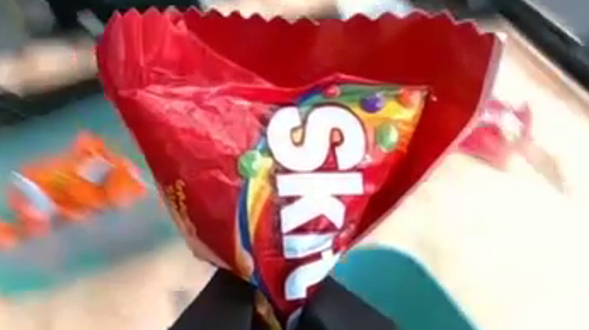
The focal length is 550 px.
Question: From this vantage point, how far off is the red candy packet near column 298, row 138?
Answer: 93 mm

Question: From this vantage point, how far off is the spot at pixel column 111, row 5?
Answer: 465 mm

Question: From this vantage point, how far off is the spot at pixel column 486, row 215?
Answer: 448 mm

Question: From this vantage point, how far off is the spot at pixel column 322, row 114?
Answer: 95 mm

